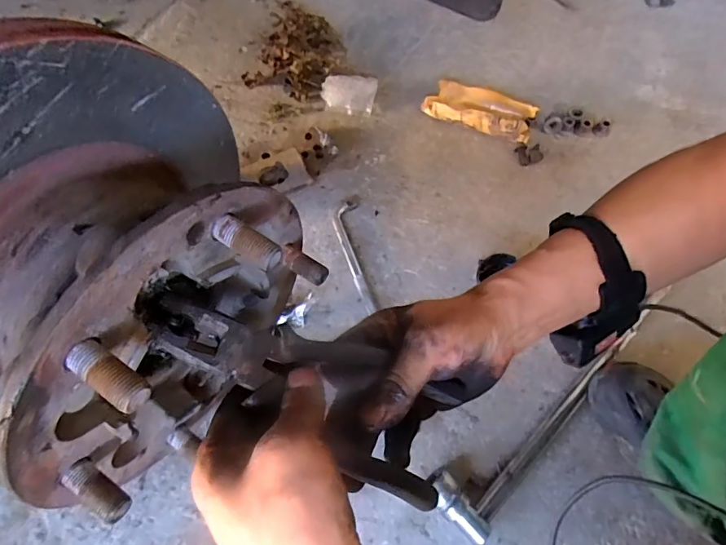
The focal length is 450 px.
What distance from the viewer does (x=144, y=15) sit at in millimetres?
882

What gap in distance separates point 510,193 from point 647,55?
18.24 inches

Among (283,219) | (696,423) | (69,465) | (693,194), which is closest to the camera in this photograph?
(69,465)

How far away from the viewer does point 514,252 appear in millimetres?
668

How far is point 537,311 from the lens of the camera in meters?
0.311

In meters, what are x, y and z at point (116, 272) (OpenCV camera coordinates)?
(-0.094, 0.000, 0.174)

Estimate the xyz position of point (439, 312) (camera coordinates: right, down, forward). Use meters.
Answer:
(0.048, 0.025, 0.286)

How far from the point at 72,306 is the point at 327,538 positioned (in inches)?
5.24

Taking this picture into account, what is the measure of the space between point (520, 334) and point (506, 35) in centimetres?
76.4

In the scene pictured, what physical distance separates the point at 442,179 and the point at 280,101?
1.048ft

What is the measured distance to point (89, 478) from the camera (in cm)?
21.6

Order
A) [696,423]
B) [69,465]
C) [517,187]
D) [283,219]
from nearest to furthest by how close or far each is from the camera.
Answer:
[69,465], [283,219], [696,423], [517,187]

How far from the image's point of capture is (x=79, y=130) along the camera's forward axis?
8.95 inches

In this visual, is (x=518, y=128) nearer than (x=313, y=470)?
No

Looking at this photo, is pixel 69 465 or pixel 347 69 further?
pixel 347 69

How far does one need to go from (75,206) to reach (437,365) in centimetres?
21.2

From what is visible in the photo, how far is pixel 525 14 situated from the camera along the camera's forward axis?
2.978ft

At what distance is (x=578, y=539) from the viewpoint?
513mm

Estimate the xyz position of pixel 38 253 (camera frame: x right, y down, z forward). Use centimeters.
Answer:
(-15.1, -0.9, 21.2)

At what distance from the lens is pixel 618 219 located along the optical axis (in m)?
0.320

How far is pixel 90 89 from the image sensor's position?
0.724 feet

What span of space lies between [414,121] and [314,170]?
0.204m

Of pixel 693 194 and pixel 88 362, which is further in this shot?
pixel 693 194
